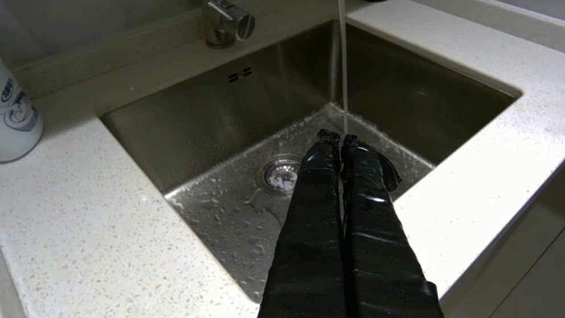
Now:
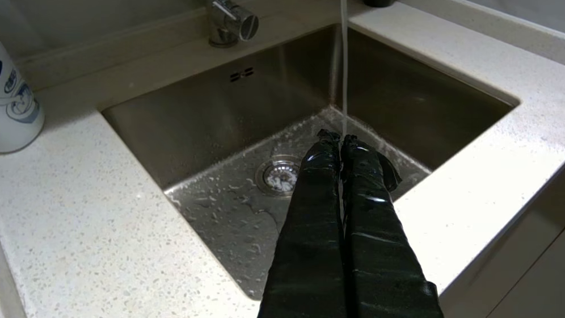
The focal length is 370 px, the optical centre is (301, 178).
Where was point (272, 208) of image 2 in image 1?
[275, 208]
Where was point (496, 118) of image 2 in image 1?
[499, 110]
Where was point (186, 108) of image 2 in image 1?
[185, 111]
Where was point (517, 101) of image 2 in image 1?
[519, 93]
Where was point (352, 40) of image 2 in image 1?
[350, 36]
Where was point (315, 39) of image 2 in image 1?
[313, 36]
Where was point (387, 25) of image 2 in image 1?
[385, 20]
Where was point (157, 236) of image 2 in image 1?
[159, 241]
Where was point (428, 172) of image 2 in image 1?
[430, 167]
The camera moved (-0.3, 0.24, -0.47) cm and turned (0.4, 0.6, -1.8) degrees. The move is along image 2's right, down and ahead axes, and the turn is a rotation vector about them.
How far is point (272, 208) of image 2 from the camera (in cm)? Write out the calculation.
Match in image 1: (275, 208)
Lens distortion: small
With the camera's turn undone = (275, 208) rotated by (-0.4, -0.6, 1.8) degrees = (270, 210)
Disparity in x = 270 − 272 = -2 px, too small to triangulate
Estimated depth ≈ 68.8 cm
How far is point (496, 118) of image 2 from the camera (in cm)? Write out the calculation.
Match in image 1: (499, 110)
Lens distortion: small
With the camera's turn undone = (499, 110) rotated by (-0.4, -0.6, 1.8) degrees = (496, 119)
Disparity in y = 119 − 118 = 1 px, too small to triangulate
Estimated depth ≈ 59.5 cm
